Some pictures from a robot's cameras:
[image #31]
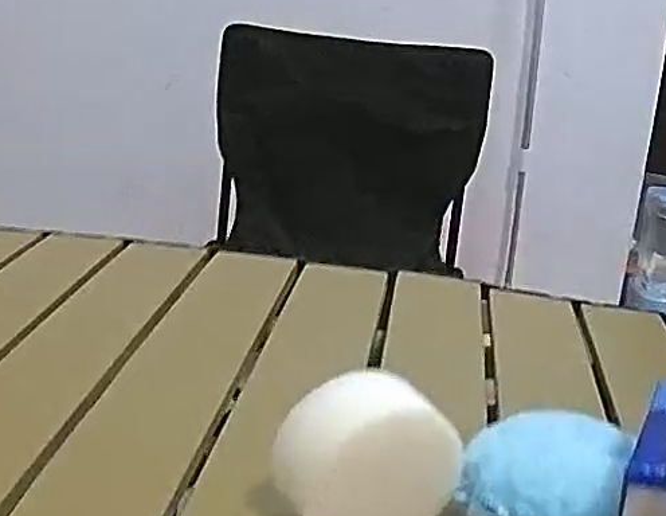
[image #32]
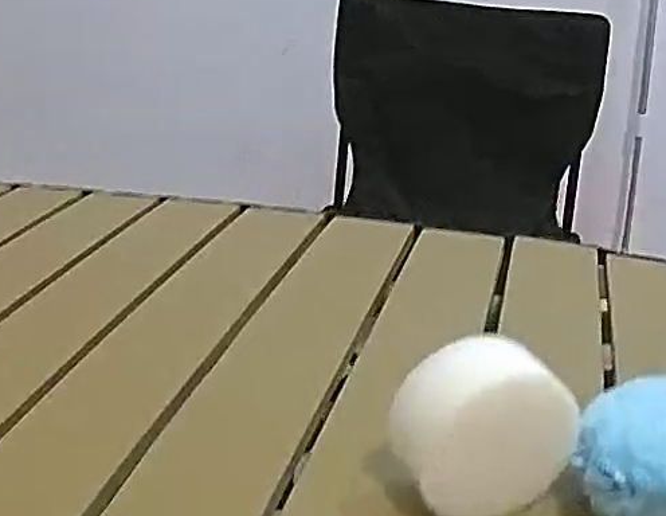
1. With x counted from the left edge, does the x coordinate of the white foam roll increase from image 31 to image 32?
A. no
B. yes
B
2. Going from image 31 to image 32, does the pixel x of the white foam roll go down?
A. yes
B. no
B
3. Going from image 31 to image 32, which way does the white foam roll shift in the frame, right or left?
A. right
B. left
A
